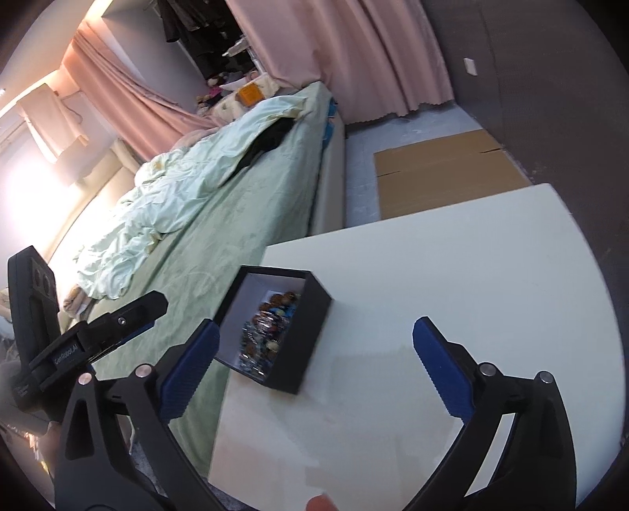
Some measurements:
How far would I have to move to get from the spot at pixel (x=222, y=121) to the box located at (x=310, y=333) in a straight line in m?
1.90

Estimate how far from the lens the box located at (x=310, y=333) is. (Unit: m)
0.23

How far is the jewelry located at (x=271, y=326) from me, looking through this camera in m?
0.25

